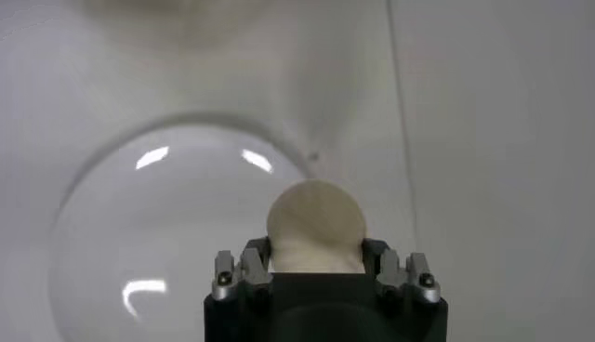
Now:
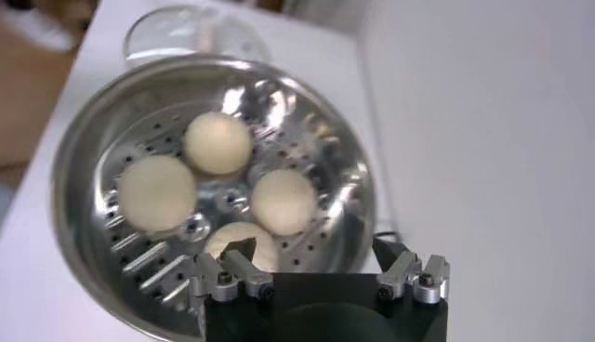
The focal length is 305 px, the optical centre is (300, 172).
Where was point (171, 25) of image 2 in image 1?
out of view
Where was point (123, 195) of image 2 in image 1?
out of view
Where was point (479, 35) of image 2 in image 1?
out of view
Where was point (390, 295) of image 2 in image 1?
on the gripper
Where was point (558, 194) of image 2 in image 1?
out of view
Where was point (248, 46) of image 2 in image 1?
out of view
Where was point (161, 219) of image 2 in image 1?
out of view
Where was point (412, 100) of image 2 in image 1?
out of view
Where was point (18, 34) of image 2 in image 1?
out of view
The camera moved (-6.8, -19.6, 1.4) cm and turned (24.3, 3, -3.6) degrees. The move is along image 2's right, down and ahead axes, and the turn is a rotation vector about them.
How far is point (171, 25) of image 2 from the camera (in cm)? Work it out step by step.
Same point in image 1: out of view, so can't triangulate
Depth by eye ≈ 64.2 cm
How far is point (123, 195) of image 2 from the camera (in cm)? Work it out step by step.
Same point in image 1: out of view, so can't triangulate
Depth by eye ≈ 29.2 cm
